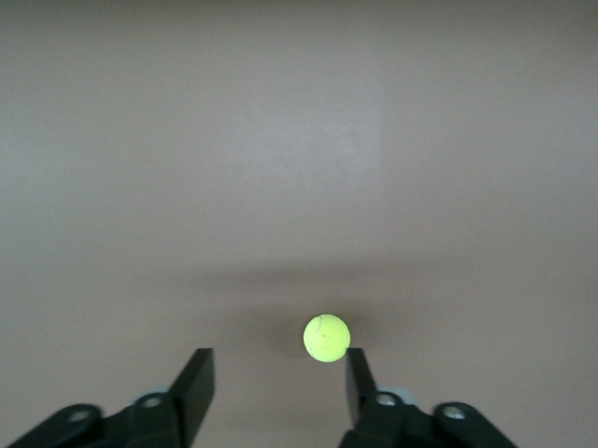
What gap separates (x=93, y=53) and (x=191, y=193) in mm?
244

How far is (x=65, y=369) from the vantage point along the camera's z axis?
1.841 ft

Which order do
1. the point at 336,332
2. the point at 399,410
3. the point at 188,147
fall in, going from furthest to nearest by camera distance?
the point at 188,147 > the point at 336,332 > the point at 399,410

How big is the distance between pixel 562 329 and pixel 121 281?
2.194 feet

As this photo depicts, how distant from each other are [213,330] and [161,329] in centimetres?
8.1

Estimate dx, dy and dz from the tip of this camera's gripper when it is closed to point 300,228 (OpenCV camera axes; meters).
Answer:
(0.008, -0.062, 0.369)

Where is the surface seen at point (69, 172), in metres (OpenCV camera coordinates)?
(-0.345, -0.083, 0.534)

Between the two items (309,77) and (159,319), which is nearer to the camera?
(309,77)

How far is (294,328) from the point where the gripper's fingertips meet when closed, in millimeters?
393

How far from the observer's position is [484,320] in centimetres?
53.8

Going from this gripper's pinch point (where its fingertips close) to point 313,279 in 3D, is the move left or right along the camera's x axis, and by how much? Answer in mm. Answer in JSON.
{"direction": "right", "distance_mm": 27}

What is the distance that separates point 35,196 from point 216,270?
294 millimetres

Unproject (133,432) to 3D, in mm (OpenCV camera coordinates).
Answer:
(-46, 56, 99)

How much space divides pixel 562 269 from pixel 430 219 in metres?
0.211

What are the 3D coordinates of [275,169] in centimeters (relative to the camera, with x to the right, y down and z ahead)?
(-3.9, -8.5, 52.6)

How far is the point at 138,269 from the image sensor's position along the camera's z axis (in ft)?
1.786

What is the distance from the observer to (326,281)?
539 mm

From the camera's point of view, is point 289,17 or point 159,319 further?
point 159,319

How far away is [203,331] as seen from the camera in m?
0.550

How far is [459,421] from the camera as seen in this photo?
0.100 m

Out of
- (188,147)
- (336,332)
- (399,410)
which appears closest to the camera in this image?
(399,410)

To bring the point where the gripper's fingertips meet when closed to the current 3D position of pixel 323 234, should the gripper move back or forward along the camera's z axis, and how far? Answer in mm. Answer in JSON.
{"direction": "forward", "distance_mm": 369}

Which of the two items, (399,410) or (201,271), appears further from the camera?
(201,271)

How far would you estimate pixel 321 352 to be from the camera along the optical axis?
0.487m

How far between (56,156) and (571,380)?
0.841 m

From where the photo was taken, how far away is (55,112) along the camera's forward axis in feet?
1.727

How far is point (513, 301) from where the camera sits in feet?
1.754
